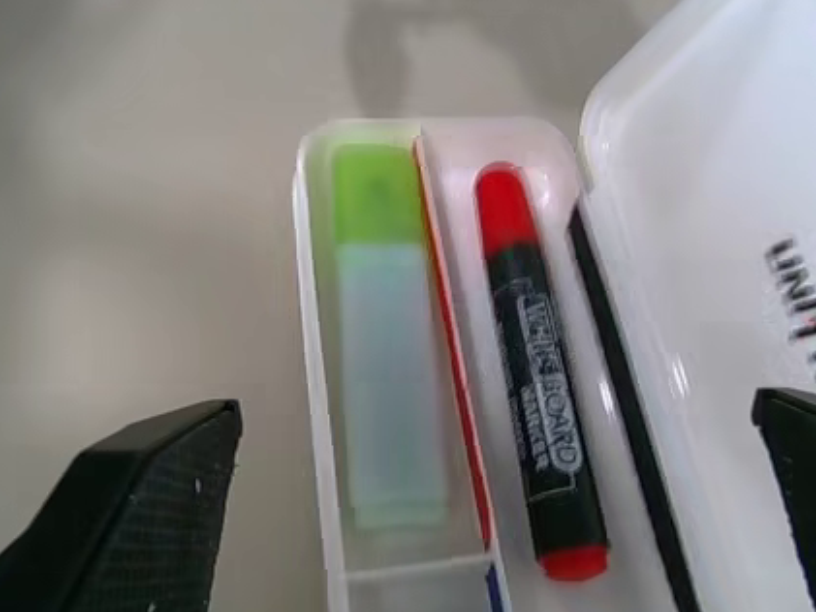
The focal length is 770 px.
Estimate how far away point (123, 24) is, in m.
0.272
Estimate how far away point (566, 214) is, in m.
0.253
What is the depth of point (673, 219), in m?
0.228
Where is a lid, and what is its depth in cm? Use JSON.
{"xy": [807, 225], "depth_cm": 18.2}
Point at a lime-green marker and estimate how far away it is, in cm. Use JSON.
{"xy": [388, 353], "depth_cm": 21.7}
